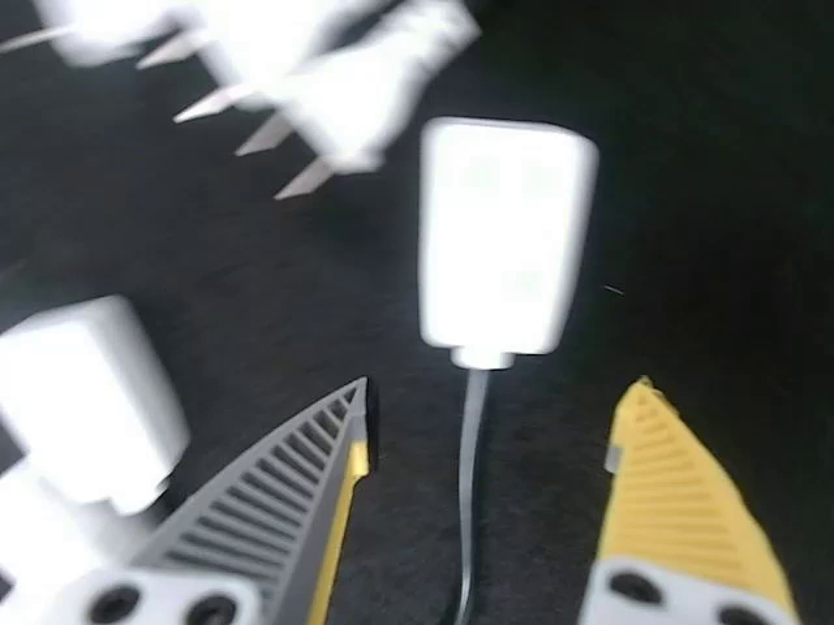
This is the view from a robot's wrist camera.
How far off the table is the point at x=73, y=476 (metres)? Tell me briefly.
The point at x=73, y=476 is 0.018 metres above the table.

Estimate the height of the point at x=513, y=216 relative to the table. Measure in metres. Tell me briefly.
Measured up from the table, the point at x=513, y=216 is at 0.026 metres.

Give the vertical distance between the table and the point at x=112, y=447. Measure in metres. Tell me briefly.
The point at x=112, y=447 is 0.019 metres above the table.

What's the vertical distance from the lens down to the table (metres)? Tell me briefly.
The camera is 0.143 metres above the table.

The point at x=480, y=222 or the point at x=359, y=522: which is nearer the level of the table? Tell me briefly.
The one that's lower is the point at x=359, y=522.

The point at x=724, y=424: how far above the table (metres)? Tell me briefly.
The point at x=724, y=424 is 0.000 metres above the table.

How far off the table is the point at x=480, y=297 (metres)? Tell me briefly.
The point at x=480, y=297 is 0.025 metres above the table.

